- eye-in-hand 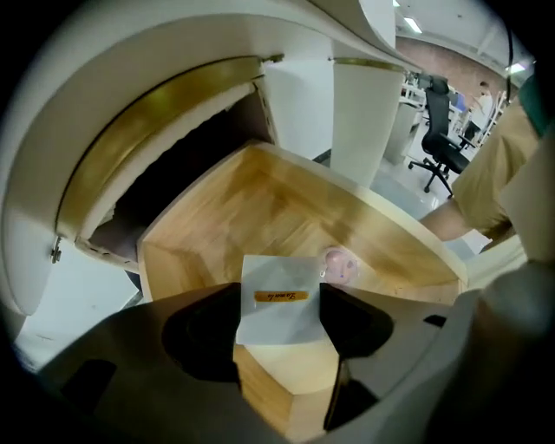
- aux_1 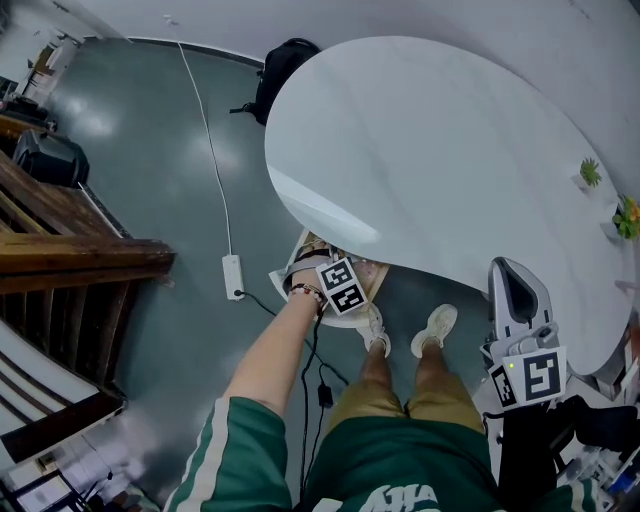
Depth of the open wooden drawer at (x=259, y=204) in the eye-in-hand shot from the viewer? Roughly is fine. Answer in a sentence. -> That's 21 centimeters.
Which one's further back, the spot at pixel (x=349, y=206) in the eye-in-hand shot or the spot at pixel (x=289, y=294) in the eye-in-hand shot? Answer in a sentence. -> I'd go with the spot at pixel (x=349, y=206) in the eye-in-hand shot.
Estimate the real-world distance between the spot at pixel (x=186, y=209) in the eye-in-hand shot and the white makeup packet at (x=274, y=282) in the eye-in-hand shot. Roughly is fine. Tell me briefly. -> Roughly 16 centimeters in a straight line.
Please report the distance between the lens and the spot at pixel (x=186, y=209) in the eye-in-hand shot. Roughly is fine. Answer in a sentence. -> I'd say 16 centimeters.
